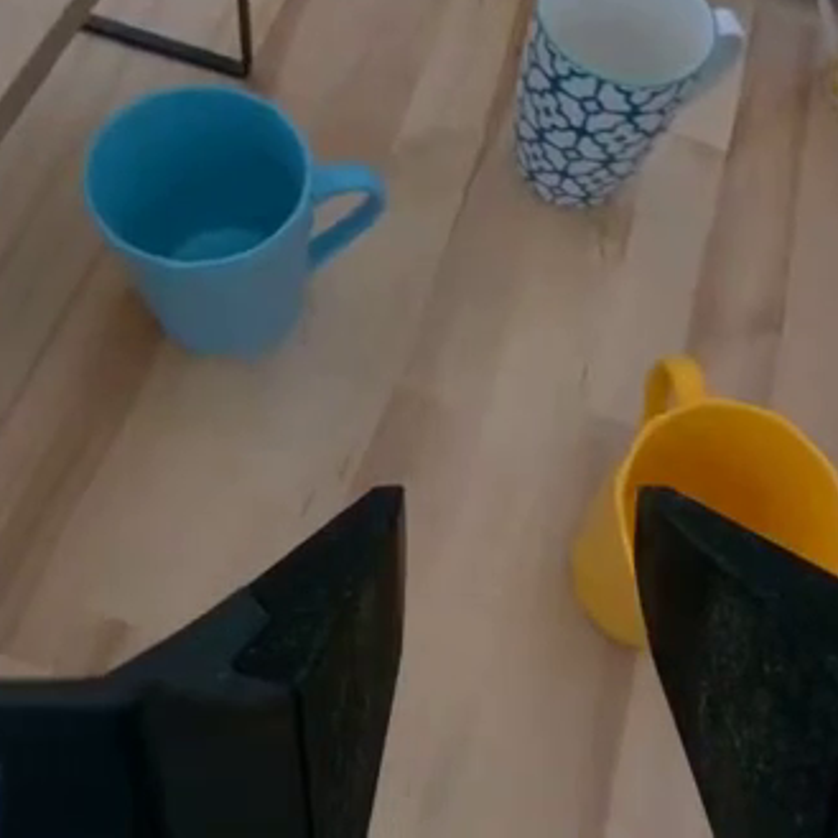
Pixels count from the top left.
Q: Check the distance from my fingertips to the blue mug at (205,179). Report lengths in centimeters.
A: 31.2 cm.
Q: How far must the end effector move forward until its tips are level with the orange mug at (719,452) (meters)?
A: 0.202 m.
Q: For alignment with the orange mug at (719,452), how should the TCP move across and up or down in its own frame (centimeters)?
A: Right 9.3 cm, then down 8.0 cm.
